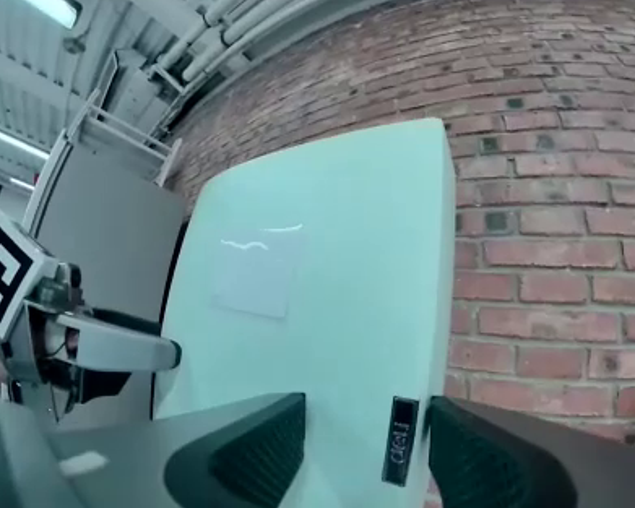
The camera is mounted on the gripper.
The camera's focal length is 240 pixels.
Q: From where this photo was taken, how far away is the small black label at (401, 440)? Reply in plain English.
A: The camera is separated from the small black label at (401, 440) by 71 millimeters.
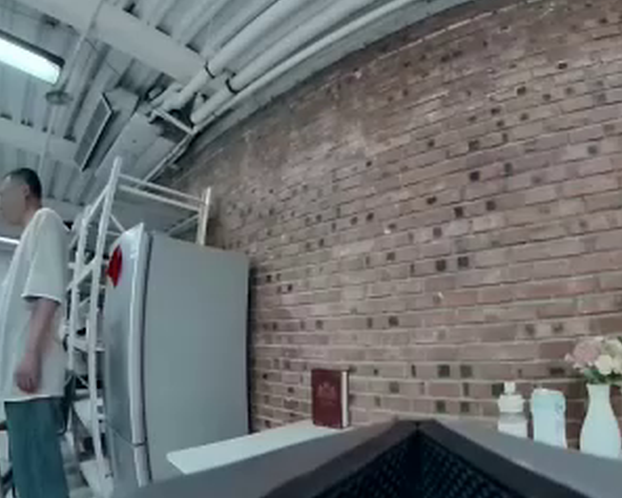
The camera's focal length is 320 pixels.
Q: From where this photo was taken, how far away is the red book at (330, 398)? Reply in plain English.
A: The camera is separated from the red book at (330, 398) by 1141 millimeters.
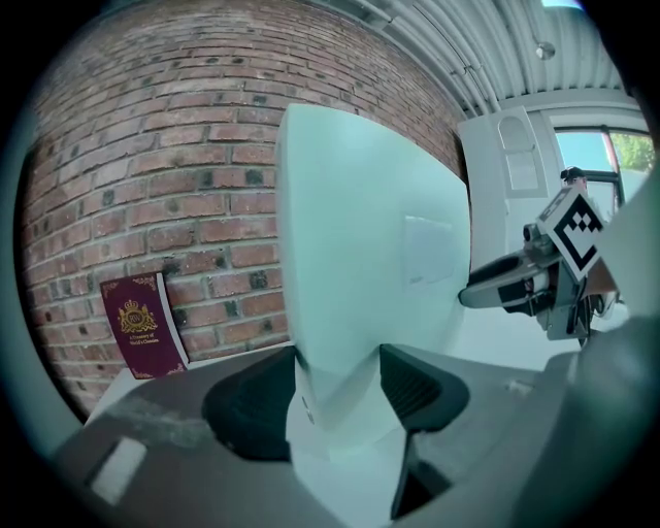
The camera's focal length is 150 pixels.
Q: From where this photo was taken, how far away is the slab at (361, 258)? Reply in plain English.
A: The camera is separated from the slab at (361, 258) by 81 millimeters.
